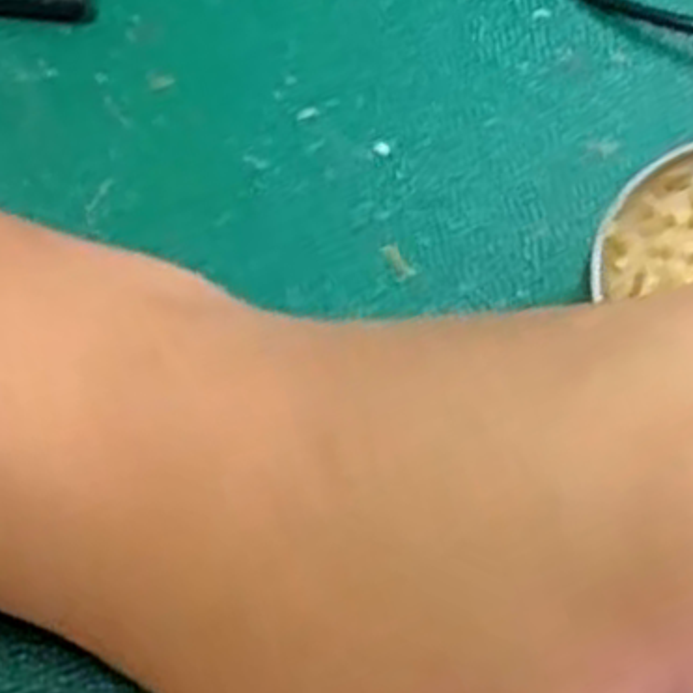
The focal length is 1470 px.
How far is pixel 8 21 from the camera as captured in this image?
0.29 metres

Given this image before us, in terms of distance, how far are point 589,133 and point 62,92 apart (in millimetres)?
105

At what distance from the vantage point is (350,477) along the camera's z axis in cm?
16.8

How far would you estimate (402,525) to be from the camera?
6.36 inches

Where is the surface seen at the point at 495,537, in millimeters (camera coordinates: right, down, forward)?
(15, 19, 156)

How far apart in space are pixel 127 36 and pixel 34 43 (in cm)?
1.9

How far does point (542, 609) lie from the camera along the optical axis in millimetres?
154

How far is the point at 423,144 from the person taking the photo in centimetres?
28.8

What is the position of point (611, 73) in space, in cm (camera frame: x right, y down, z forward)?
(5.3, -5.5, 29.9)

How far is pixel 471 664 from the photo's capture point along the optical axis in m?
0.16

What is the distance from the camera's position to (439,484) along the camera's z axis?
161 millimetres

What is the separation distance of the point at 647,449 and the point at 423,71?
0.16 m

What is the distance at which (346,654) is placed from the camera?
0.542 ft

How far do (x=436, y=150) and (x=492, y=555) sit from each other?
0.14 metres

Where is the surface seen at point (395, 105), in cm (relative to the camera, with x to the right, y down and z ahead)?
(1.0, -4.8, 29.1)

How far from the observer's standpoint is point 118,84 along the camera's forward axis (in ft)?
0.95

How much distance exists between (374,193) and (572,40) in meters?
0.06
